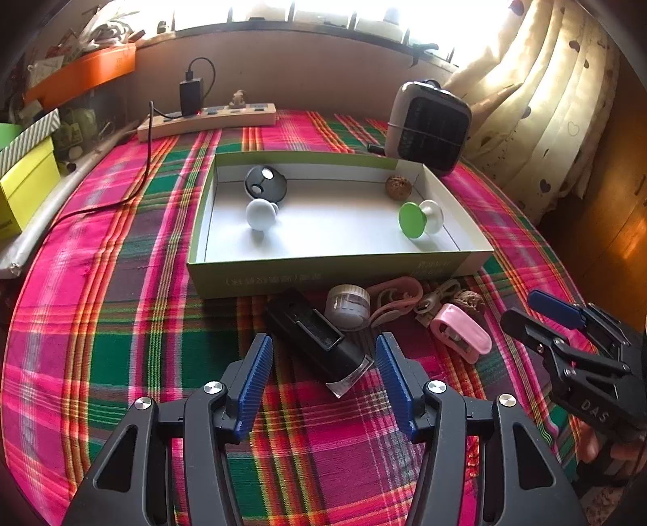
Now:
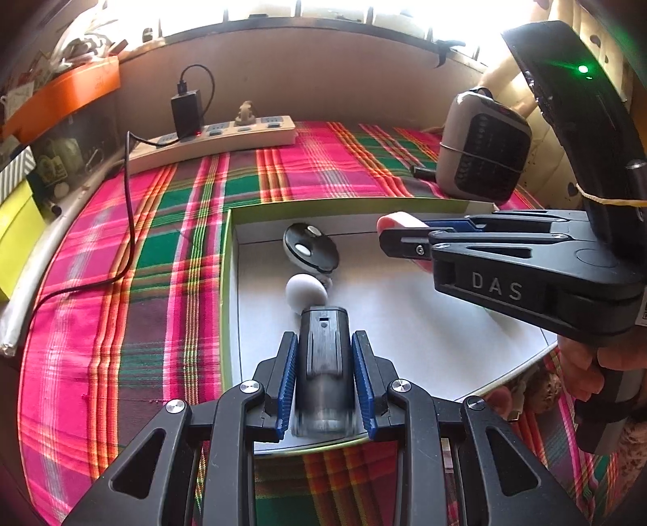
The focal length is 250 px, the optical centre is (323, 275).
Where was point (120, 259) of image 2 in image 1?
[131, 190]
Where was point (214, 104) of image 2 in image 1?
[213, 91]
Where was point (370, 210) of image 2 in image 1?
[317, 161]
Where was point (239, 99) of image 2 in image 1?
[234, 88]
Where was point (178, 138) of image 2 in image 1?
[182, 115]
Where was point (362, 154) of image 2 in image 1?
[328, 134]
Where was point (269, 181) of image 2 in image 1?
[249, 146]
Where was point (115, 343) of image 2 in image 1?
[120, 237]
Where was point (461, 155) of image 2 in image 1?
[402, 130]
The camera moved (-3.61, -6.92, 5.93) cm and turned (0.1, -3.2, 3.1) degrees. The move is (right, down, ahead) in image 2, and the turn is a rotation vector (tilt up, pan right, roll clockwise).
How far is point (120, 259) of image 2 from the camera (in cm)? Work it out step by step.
Match in image 1: (131, 190)
Lens distortion: too large to triangulate
Depth by eye ≈ 16.0 cm
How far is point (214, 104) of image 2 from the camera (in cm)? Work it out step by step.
Match in image 1: (213, 91)
Lens distortion: too large to triangulate
Depth by eye ≈ 36.6 cm
